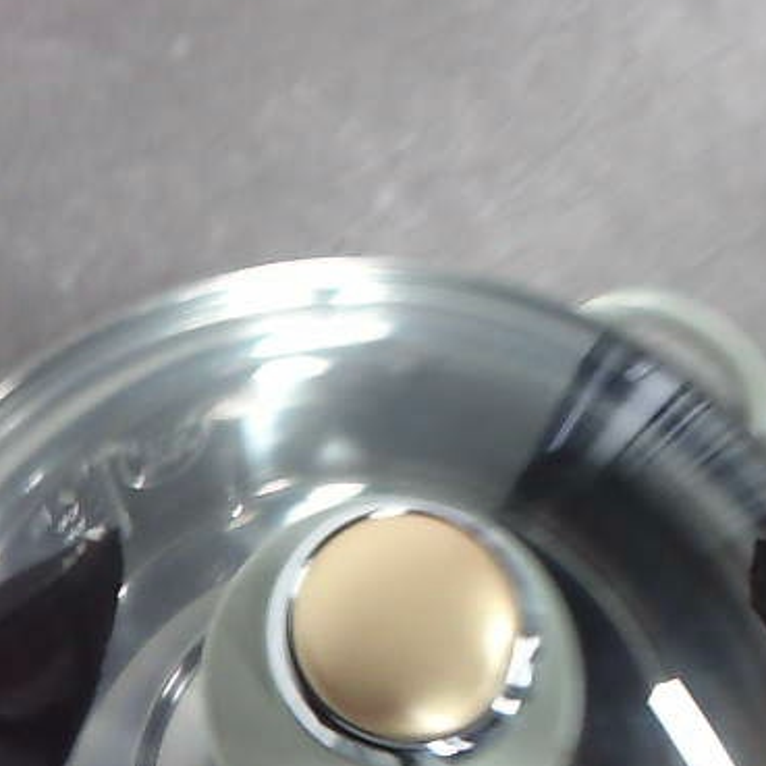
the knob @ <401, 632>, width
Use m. around 0.039m
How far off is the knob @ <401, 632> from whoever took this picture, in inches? around 6.3in
